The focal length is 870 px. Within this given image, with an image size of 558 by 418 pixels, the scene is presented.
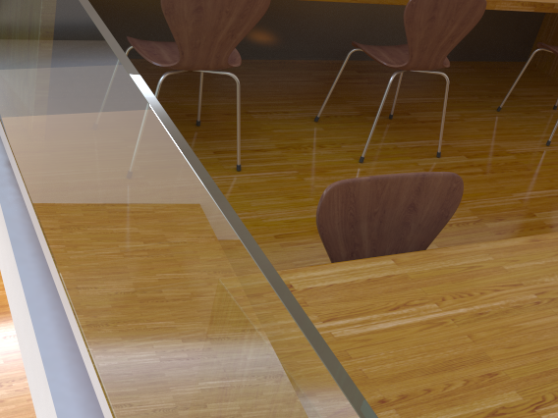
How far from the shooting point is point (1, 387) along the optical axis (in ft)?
19.9

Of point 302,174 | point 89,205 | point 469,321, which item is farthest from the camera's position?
point 302,174

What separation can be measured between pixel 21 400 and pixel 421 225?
4.51 m

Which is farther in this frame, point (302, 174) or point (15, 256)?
point (302, 174)

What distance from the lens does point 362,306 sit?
157 centimetres

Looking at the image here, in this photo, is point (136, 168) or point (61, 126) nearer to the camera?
point (136, 168)

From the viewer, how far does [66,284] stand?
2386 millimetres

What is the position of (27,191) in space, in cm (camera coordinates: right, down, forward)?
(-80, -5, 279)

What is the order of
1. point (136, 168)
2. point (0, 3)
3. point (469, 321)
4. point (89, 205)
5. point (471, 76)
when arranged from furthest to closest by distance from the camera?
point (471, 76) > point (0, 3) > point (89, 205) > point (136, 168) > point (469, 321)

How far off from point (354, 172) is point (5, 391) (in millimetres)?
3690

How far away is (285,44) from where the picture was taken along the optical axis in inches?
169

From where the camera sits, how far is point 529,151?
4003mm

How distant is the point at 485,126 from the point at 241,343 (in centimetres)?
304

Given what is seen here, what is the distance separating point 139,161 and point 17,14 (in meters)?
1.28

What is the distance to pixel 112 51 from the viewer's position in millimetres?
1913

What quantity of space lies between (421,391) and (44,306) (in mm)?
1560

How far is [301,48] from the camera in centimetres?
435

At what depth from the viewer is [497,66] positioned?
5009 millimetres

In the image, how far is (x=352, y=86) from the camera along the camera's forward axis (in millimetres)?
4221

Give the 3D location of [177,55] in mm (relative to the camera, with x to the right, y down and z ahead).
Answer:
(-355, -537, 3062)

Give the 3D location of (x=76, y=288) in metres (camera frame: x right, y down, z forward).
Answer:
(-0.53, 0.21, 2.29)

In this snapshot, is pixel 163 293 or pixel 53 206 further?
pixel 53 206

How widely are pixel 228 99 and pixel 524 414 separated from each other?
8.43 ft
